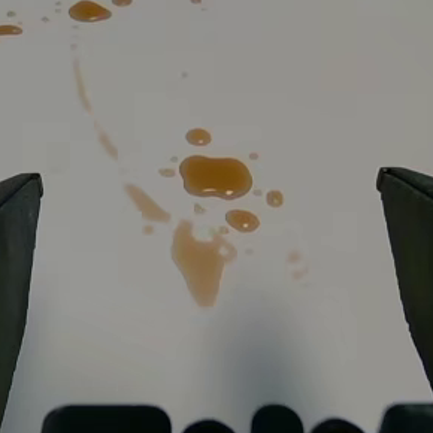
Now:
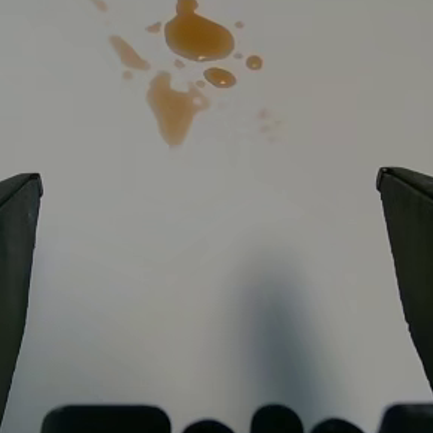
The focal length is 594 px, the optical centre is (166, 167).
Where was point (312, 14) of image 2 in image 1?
[319, 114]
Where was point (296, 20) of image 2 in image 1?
[304, 122]
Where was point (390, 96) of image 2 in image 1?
hidden
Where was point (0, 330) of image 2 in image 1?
on the gripper
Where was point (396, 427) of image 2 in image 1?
on the gripper
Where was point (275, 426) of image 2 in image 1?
on the gripper
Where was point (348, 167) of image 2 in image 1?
[378, 279]
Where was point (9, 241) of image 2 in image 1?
on the gripper
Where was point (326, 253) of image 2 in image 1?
[368, 379]
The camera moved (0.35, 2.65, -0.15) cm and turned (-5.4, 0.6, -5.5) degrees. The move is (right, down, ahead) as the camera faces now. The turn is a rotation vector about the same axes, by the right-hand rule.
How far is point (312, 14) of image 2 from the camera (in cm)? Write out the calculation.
In image 1: (319, 114)
Lens distortion: small
With the camera's turn undone = (319, 114) rotated by (5.4, -0.6, 5.5) degrees = (321, 72)
Disparity in y = 72 − 14 = 58 px
Pixels from centre = 72 − 167 = -95 px
Depth = (focal length × move down − pixels from centre × move ahead) / disparity = (594 × 2.65 − (-95) × (-0.15)) / 58 = (1574.1 − 14.25) / 58 = 1559.85 / 58 = 26.9 cm
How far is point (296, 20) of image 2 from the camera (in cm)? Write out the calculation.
In image 1: (304, 122)
Lens distortion: small
With the camera's turn undone = (304, 122) rotated by (5.4, -0.6, 5.5) degrees = (305, 79)
Disparity in y = 79 − 20 = 59 px
Pixels from centre = 79 − 167 = -88 px
Depth = (focal length × move down − pixels from centre × move ahead) / disparity = (594 × 2.65 − (-88) × (-0.15)) / 59 = (1574.1 − 13.2) / 59 = 1560.9 / 59 = 26.5 cm
